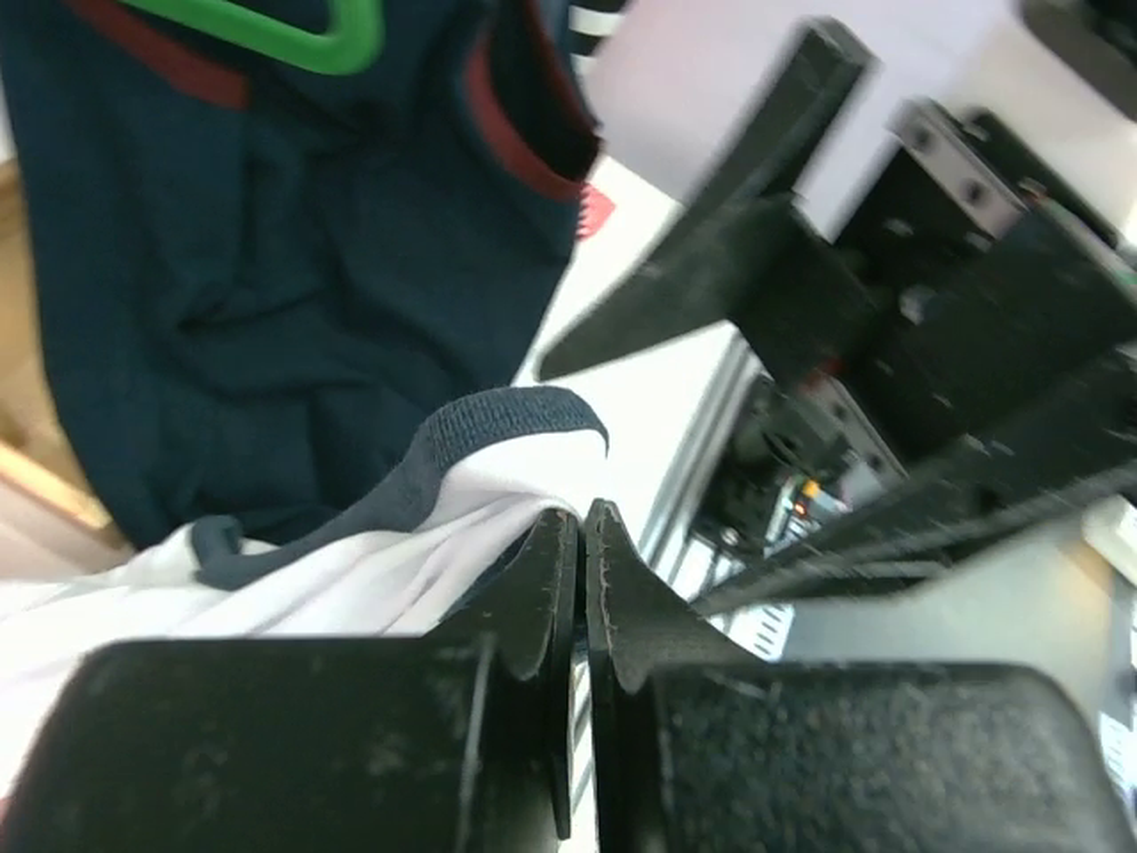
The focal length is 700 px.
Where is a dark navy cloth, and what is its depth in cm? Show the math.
Position in the image: (290, 258)
Edges: (36, 272), (560, 272)
Span in pixels = 560 − 36 = 524 px
Physical span ≈ 31.4 cm
Distance from the camera = focal length × physical span ÷ span in pixels = 700 × 31.4 ÷ 524 = 41.9 cm
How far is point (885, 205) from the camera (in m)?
0.20
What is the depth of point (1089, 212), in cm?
15.5
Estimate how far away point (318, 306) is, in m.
0.48
